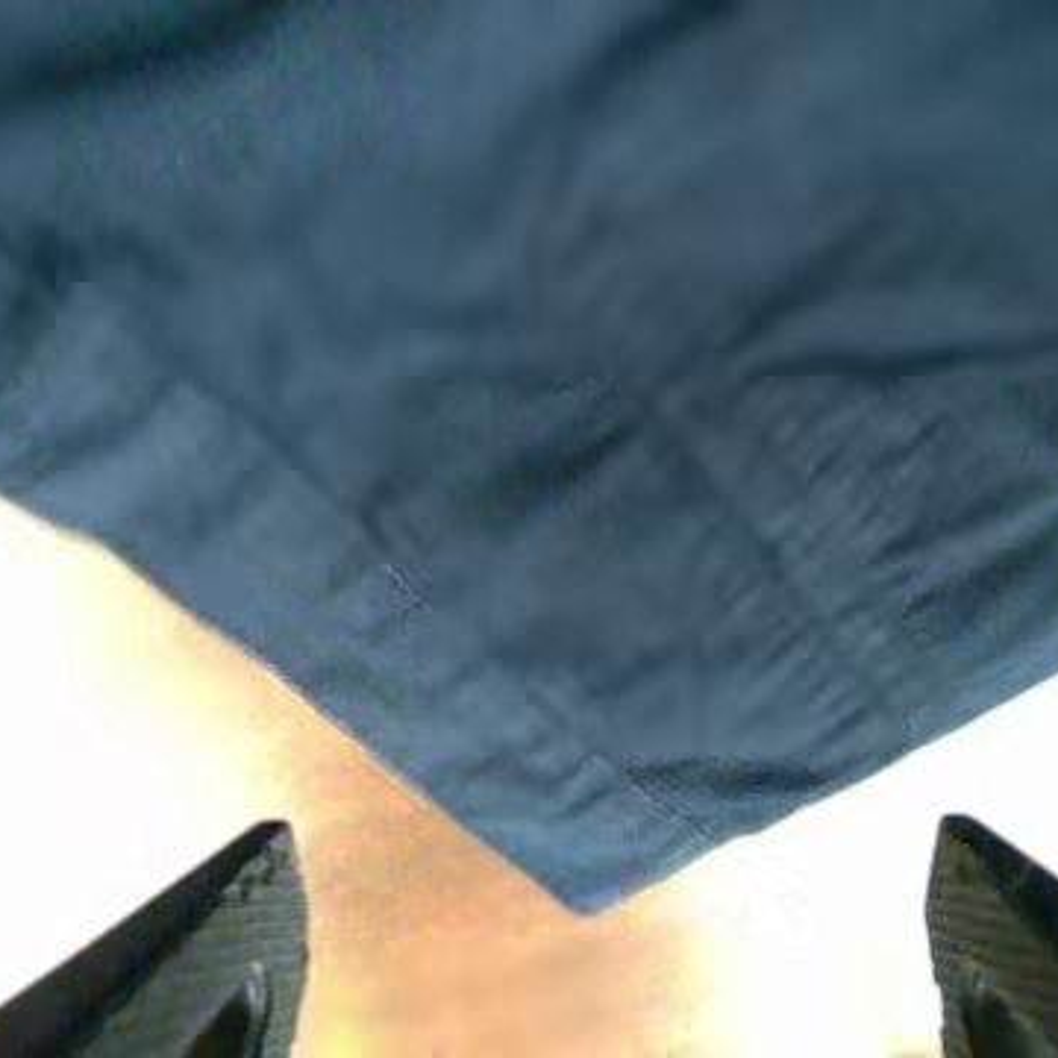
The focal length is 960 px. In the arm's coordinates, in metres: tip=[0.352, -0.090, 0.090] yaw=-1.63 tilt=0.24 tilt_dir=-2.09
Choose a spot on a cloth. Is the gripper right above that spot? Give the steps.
Cloth: at (674, 368)
Where the gripper would land: (505, 428)
Gap right in the picture ≈ 0.033 m
Gap up in the picture ≈ 0.009 m
Picture right, in the arm's axes = (cos(yaw), sin(yaw)) = (cos(-1.63), sin(-1.63)) = (-0.059, -0.998)
Picture up, in the arm's axes = (-sin(yaw), cos(yaw)) = (0.998, -0.059)
Move = gap right · picture right + gap up · picture up = 0.033 · (-0.059, -0.998) + 0.009 · (0.998, -0.059) = (0.007, -0.033) m
Target = tip + move = (0.352, -0.090) + (0.007, -0.033) = (0.359, -0.123) m
Length of the move = √(0.007² + (-0.033)²) = 0.034 m
Lined up (within 0.02 m)? 0.034 ≥ 0.02, so no
